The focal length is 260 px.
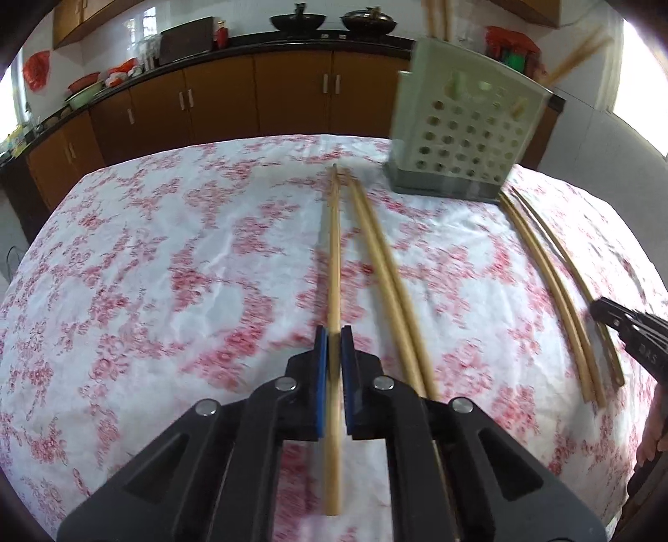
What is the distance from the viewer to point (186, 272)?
0.501 ft

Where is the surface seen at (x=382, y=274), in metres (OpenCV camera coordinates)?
(0.031, 0.002, 0.156)

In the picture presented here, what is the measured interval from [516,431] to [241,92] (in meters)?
1.457

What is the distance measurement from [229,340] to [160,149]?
5.276 feet

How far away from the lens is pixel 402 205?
212 millimetres

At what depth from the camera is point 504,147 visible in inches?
7.06

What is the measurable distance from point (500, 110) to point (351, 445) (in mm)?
258

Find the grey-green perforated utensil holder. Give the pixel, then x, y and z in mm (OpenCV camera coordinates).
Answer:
[464, 134], at (111, -117, 173)

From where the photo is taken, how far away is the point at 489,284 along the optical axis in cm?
16.0

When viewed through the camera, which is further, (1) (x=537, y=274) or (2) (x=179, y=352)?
(1) (x=537, y=274)

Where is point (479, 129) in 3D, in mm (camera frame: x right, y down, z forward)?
(125, -122, 167)

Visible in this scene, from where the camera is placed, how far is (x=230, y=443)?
0.060m

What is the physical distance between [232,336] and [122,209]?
0.206 meters

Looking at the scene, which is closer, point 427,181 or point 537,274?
point 537,274

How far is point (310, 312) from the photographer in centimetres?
14.1

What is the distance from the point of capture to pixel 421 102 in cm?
15.4

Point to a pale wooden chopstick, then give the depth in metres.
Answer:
[334,250], 0.166 metres

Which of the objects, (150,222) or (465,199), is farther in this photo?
(465,199)

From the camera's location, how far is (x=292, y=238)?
0.177 meters
